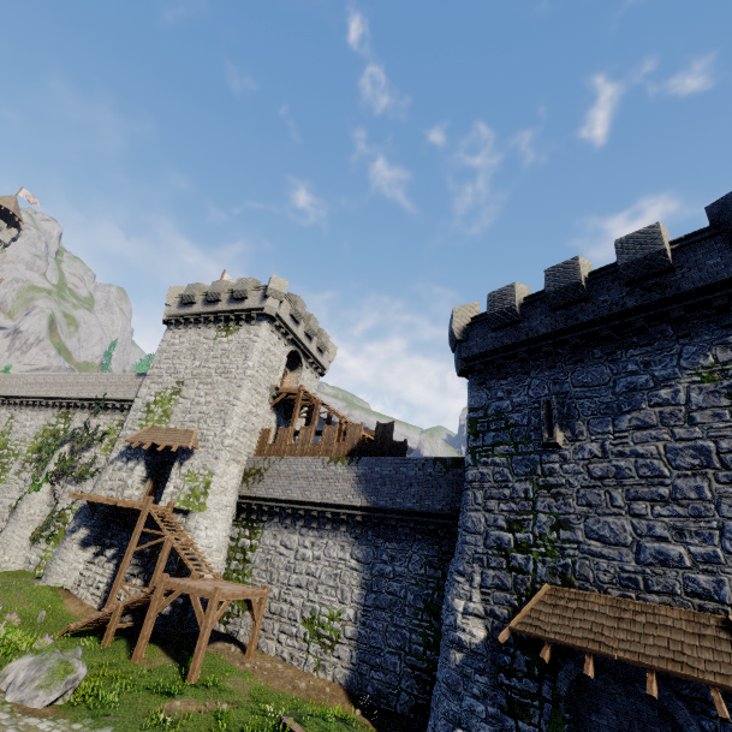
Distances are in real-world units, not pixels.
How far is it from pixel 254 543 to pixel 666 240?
80.5 ft

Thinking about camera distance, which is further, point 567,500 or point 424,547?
point 424,547

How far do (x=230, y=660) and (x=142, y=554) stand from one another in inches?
340

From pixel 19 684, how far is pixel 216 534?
1032 cm

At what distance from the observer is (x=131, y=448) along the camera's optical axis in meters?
26.7

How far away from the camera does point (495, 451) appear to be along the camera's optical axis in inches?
592

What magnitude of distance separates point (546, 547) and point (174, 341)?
28.8m

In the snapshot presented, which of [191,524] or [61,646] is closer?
[61,646]

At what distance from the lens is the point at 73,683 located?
1263 centimetres

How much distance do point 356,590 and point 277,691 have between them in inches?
193

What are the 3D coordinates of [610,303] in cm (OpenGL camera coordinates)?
(847, 217, -1349)

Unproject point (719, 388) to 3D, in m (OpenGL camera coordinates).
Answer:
(9.71, -0.63, -10.73)

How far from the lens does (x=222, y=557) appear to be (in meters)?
22.2

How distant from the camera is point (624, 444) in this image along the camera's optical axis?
39.1 feet

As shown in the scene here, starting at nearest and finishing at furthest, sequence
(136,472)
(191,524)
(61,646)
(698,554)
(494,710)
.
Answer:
(698,554) < (494,710) < (61,646) < (191,524) < (136,472)

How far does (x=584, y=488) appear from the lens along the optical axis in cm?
1223

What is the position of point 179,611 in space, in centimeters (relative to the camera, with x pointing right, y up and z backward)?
(-889, -1168, -1827)

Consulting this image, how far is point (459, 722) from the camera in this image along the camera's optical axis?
11.8 meters

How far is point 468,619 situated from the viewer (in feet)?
43.0

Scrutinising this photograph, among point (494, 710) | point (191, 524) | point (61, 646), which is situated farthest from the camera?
point (191, 524)

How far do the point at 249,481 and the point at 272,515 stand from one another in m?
2.97

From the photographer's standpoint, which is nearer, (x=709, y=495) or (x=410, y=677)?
(x=709, y=495)

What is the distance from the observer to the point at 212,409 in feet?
85.5
